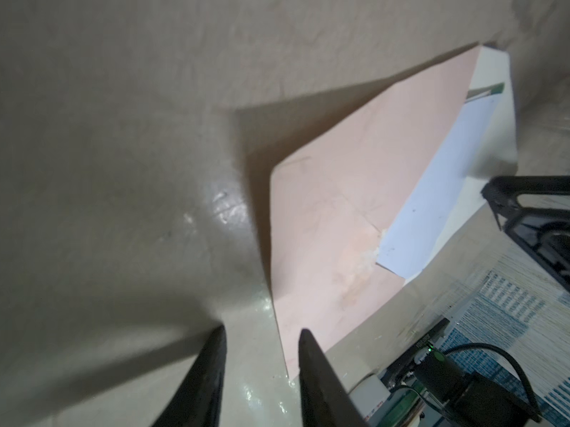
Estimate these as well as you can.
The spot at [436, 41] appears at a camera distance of 8.7 cm.
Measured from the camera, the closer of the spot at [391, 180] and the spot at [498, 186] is the spot at [391, 180].
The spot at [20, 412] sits 5.9 cm from the camera.
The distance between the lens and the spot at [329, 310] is 14.8 cm.
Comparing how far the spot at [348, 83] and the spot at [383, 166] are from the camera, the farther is the spot at [383, 166].
